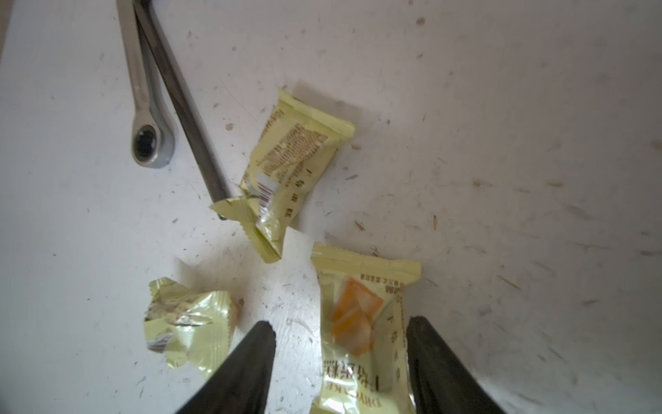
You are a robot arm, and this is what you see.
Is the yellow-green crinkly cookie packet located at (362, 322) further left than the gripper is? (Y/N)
N

